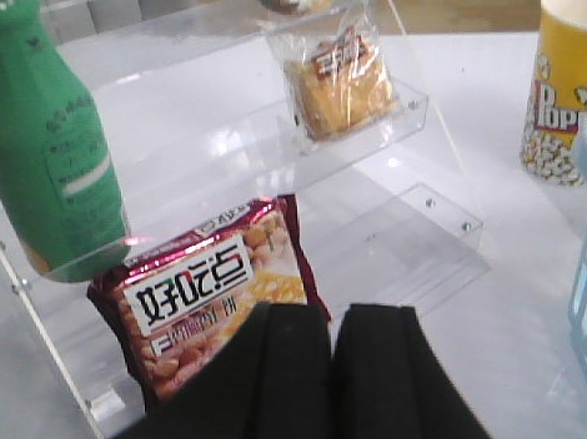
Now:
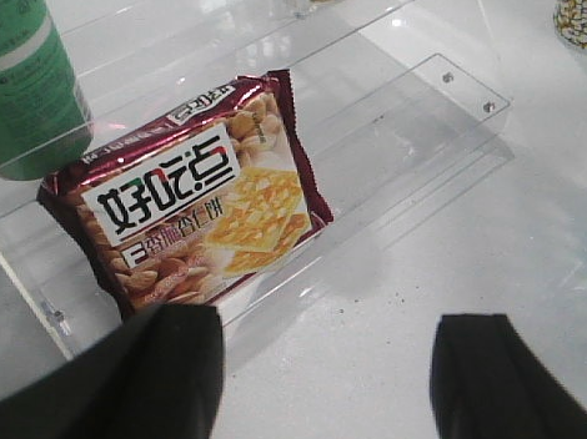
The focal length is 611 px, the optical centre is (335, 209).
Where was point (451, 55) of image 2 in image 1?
[432, 184]
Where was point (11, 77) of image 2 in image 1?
[77, 198]
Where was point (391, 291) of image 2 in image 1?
hidden
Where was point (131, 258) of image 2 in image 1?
[158, 347]
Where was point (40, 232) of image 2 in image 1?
[74, 333]
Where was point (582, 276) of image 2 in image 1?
[556, 371]
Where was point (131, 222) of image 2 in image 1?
[161, 315]
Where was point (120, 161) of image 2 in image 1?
[156, 264]
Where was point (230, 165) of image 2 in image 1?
[244, 269]
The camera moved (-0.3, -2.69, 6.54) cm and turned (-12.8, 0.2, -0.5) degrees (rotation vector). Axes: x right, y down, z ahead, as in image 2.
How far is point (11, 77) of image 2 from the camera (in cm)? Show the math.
In image 1: (77, 198)
Lens distortion: small
Corrected for the turn = (77, 198) rotated by (12.8, -0.2, 0.5) degrees = (67, 56)
Shift in x = 67 - 11 = 56 px
Pixels from centre = 67 - 335 = -268 px
Depth = (focal length * move right - pixels from centre * move ahead) / shift = (611 * (-0.3) - (-268) * 6.54) / 56 = (-183.3 - (-1752.72)) / 56 = 1569.42 / 56 = 28.0 cm
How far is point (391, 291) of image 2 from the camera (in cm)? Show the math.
In image 1: hidden, so can't triangulate
Depth by eye: about 40.6 cm
